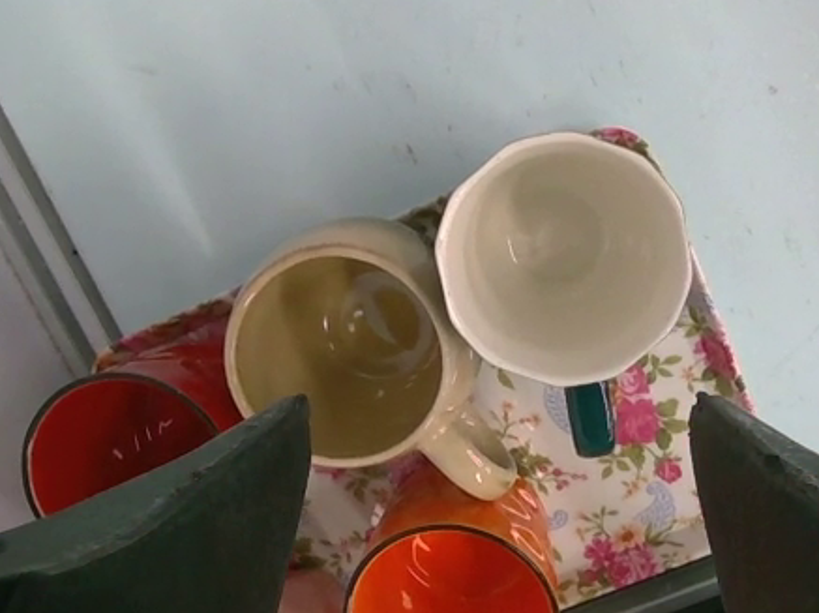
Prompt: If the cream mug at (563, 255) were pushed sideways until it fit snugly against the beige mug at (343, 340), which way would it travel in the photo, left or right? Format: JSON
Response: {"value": "left"}

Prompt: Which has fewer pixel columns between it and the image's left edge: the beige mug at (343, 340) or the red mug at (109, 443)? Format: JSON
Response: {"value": "the red mug"}

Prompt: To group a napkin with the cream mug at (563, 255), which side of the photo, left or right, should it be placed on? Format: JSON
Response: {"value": "right"}

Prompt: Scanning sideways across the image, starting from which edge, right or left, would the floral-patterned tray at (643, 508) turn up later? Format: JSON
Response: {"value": "left"}

